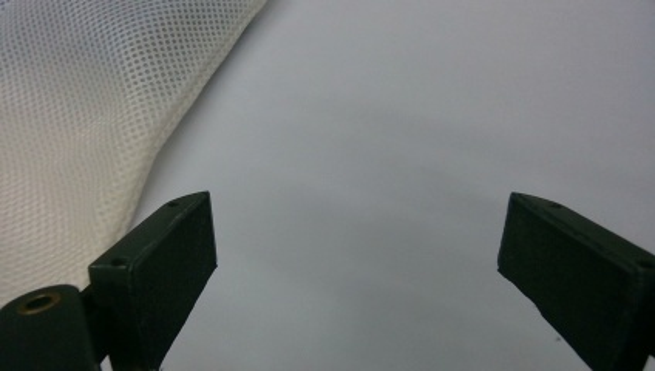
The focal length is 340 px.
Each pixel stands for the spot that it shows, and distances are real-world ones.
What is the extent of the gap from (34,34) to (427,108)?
23.8 centimetres

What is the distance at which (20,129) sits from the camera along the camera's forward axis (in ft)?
0.617

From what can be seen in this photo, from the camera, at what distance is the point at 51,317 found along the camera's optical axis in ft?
0.184

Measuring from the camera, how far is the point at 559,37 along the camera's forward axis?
232mm

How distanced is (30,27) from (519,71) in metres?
0.303

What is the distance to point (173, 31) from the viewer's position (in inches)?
7.84

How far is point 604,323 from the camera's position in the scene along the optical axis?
6.7 centimetres

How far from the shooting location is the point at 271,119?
20.1cm

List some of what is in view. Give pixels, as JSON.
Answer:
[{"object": "mesh", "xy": [85, 132]}]

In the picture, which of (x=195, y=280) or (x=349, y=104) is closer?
(x=195, y=280)

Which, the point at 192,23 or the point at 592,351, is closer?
the point at 592,351

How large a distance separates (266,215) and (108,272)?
11.1cm

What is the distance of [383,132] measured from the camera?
0.195 metres

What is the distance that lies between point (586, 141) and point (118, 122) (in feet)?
0.854

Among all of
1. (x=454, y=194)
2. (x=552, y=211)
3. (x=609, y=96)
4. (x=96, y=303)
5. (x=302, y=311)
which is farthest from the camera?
(x=609, y=96)

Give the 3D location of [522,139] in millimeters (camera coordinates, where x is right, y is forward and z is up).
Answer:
(112, 190, 26)

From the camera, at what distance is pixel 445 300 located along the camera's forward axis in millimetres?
151

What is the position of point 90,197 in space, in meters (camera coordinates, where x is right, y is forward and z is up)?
(-0.121, 0.170, -0.006)
